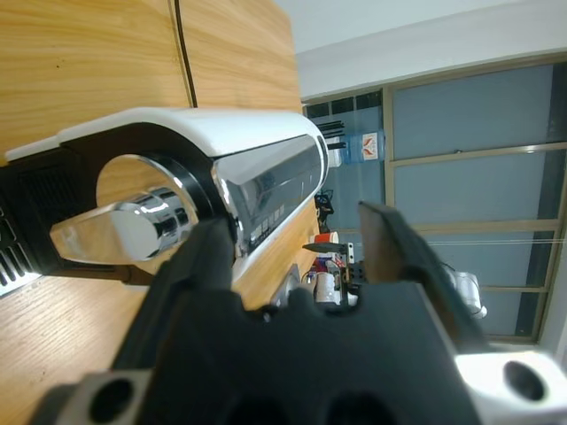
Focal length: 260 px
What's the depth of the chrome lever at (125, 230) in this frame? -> 0.113 metres
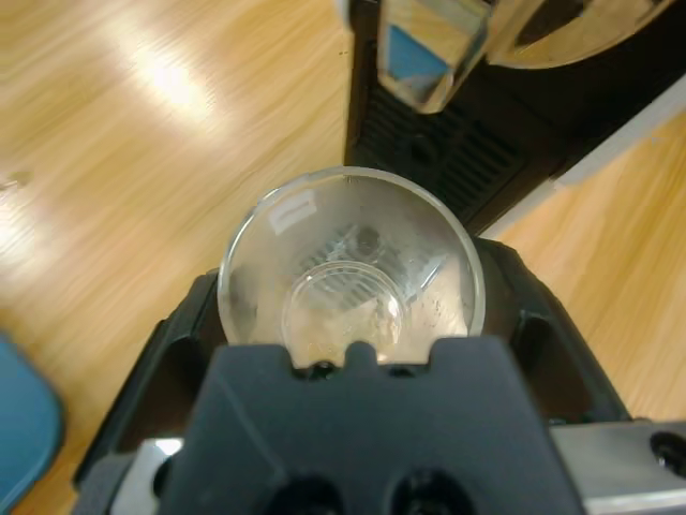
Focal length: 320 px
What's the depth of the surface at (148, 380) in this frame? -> 0.072 metres
